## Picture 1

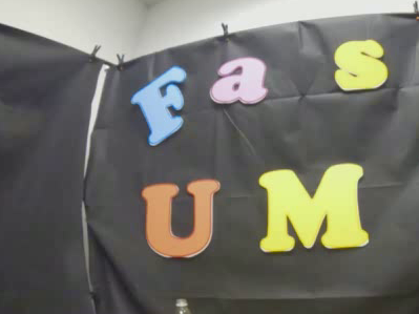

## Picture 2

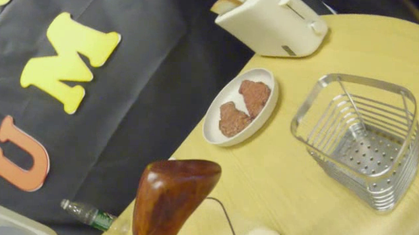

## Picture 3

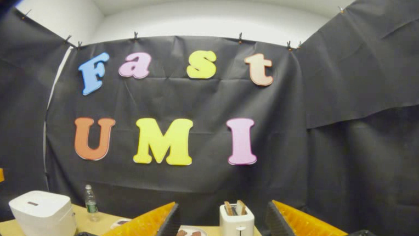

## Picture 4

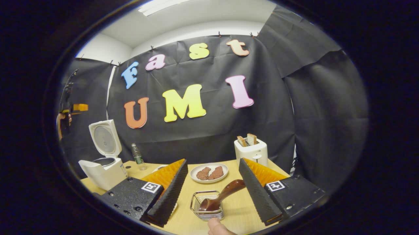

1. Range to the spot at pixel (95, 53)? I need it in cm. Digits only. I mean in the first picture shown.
152.6
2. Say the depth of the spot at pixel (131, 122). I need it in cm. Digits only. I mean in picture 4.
76.2
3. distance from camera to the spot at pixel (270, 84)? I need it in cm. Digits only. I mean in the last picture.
72.6
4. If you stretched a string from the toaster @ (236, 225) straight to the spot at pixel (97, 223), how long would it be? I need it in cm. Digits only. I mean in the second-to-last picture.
69.7
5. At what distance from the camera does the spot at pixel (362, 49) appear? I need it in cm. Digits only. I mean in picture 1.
113.4
